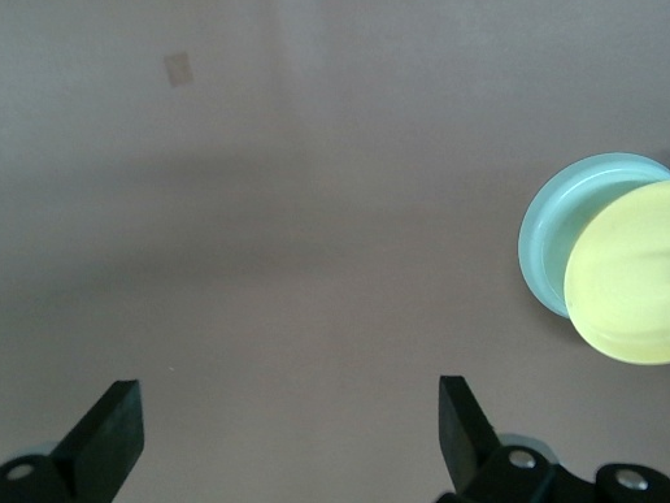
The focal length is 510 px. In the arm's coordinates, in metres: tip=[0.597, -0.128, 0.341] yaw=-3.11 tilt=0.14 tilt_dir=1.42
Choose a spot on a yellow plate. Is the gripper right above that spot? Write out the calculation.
Yellow plate: at (651, 269)
Going straight down, the gripper lands at: (323, 180)
Error right in the picture ~ 0.293 m
Error up in the picture ~ -0.073 m
Picture right, in the arm's axes = (cos(yaw), sin(yaw)) = (cos(-3.11), sin(-3.11)) = (-1.000, -0.032)
Picture up, in the arm's axes = (-sin(yaw), cos(yaw)) = (0.032, -1.000)
Move = error right * picture right + error up * picture up = 0.293 * (-1.000, -0.032) + (-0.073) * (0.032, -1.000) = (-0.295, 0.064) m
Target = tip + move = (0.597, -0.128) + (-0.295, 0.064) = (0.302, -0.064) m
Length of the move = sqrt((-0.295)**2 + 0.064**2) = 0.302 m
Lined up (within 0.02 m)? 0.302 >= 0.02, so no
